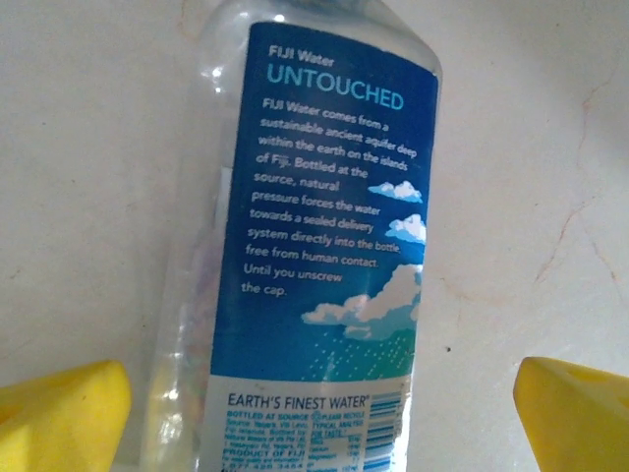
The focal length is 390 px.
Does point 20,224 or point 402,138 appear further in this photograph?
point 20,224

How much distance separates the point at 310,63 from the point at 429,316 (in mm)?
99

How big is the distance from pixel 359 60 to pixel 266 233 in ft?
0.119

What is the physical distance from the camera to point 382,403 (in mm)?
72

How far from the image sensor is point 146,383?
0.106m

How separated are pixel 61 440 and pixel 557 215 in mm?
178

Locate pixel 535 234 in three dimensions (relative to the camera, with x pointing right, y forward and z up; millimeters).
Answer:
(88, 154, 0)

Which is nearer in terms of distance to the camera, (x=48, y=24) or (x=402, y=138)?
(x=402, y=138)

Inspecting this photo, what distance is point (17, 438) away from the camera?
0.203ft

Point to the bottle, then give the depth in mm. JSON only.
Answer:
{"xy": [324, 226], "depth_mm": 68}

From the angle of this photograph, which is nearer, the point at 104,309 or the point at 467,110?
the point at 104,309

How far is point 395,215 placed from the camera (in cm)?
7.3

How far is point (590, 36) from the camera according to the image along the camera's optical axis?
17.2 cm

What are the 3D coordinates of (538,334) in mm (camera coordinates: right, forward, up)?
(88, 151, -39)

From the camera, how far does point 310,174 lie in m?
0.067

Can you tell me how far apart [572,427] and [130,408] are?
0.325 feet

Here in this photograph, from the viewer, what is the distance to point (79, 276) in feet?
0.337

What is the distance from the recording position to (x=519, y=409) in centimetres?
9.3
